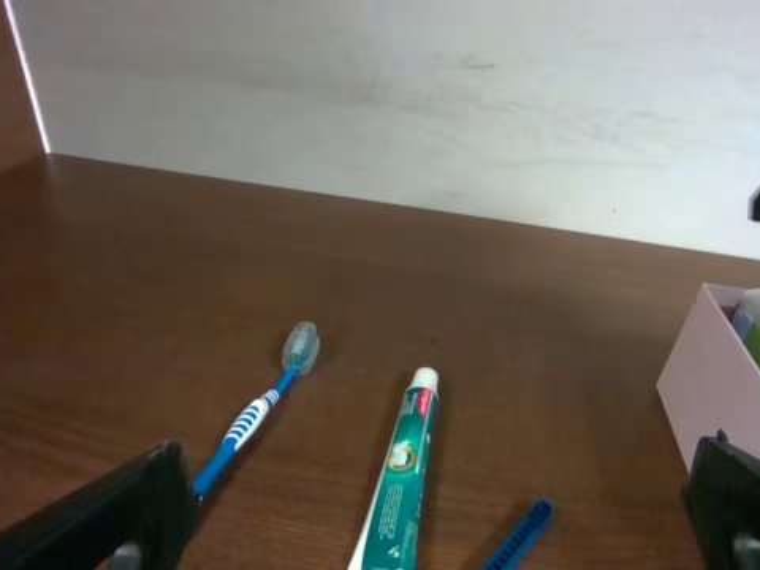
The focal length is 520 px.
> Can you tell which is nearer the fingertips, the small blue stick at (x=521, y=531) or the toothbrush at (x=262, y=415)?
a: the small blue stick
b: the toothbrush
a
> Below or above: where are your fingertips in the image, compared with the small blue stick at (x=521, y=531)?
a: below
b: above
b
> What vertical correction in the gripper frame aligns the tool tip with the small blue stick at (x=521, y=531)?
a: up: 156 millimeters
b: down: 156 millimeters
b
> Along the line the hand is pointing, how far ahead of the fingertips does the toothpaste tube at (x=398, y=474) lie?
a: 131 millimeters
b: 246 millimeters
a
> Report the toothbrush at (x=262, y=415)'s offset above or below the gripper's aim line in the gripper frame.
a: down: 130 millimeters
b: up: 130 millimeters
a
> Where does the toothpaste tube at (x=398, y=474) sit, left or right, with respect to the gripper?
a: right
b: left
b
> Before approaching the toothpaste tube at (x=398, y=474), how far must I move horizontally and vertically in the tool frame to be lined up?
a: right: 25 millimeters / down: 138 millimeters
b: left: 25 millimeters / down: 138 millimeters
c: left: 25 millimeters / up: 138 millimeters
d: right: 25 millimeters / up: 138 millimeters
b
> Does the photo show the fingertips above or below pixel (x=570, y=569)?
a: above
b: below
a
